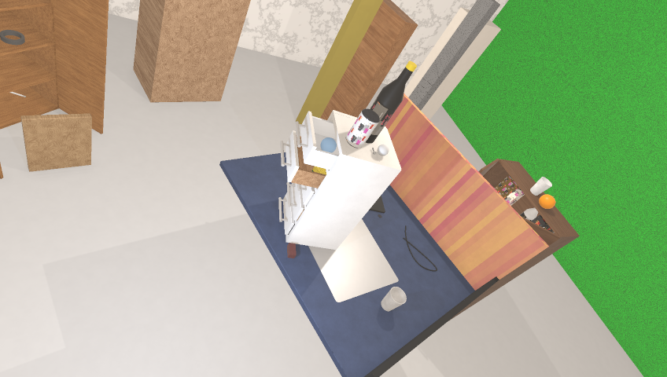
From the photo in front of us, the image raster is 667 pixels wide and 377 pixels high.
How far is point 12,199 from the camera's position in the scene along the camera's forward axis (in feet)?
6.333

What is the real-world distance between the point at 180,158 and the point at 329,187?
172.4 cm

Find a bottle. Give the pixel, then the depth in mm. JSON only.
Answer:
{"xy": [390, 100], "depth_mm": 1165}

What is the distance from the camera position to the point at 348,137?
121.9cm

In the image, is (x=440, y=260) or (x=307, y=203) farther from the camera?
(x=440, y=260)

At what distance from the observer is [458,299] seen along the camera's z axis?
5.665ft

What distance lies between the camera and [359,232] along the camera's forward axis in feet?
5.664

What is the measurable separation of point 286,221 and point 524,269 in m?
1.497

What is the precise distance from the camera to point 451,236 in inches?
73.36

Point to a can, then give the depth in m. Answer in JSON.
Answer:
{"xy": [362, 128], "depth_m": 1.174}

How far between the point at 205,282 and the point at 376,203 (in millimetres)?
1077

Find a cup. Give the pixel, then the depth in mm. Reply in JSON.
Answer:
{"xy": [396, 295], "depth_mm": 1505}

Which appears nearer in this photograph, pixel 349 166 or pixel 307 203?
pixel 349 166

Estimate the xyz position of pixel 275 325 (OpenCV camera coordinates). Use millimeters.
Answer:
(-333, 791, 2113)

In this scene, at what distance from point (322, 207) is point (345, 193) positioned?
0.355 ft

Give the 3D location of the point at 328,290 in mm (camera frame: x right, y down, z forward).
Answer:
(-20, 400, 1439)

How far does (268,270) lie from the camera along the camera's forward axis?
2.330 metres

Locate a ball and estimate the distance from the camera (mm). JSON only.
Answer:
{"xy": [328, 144], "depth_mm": 1265}

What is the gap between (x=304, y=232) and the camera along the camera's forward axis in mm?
1464

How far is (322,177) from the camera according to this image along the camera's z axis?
4.197 feet

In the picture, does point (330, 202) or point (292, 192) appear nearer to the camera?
point (330, 202)
